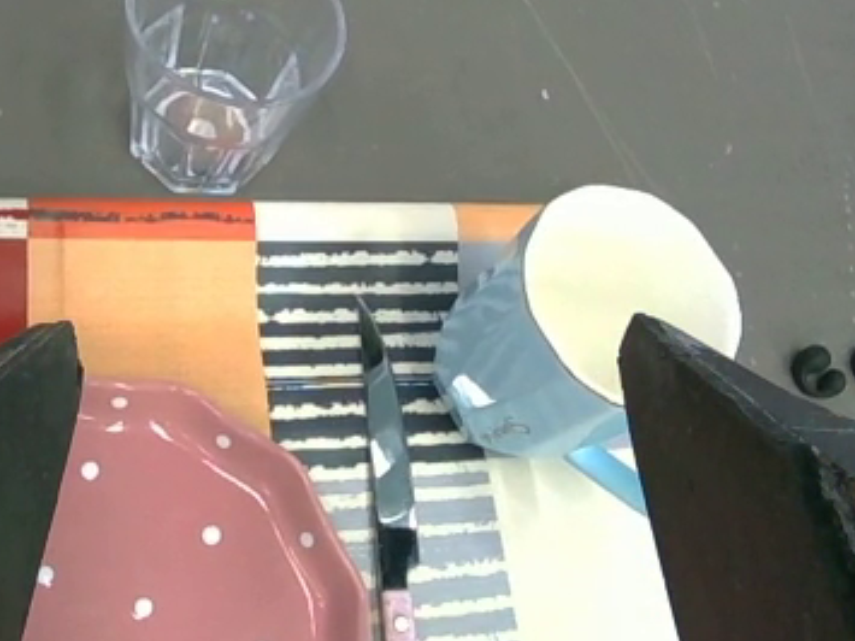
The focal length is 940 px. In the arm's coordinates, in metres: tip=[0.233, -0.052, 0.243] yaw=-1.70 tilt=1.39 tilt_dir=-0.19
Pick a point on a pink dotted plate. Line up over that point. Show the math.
Pink dotted plate: at (196, 637)
Where the gripper would land: (170, 565)
Offset right in the image ≈ 0.011 m
Offset up in the image ≈ -0.023 m
Image right, in the arm's axes = (cos(yaw), sin(yaw)) = (cos(-1.70), sin(-1.70)) = (-0.129, -0.992)
Image up, in the arm's axes = (-sin(yaw), cos(yaw)) = (0.992, -0.129)
Move = offset right × image right + offset up × image up = 0.011 × (-0.129, -0.992) + (-0.023) × (0.992, -0.129) = (-0.024, -0.008) m
Goal = tip + move = (0.233, -0.052) + (-0.024, -0.008) = (0.209, -0.060) m
Distance to move = √((-0.024)² + (-0.008)²) = 0.025 m
Already lined up (within 0.02 m)? 0.025 ≥ 0.02, so no
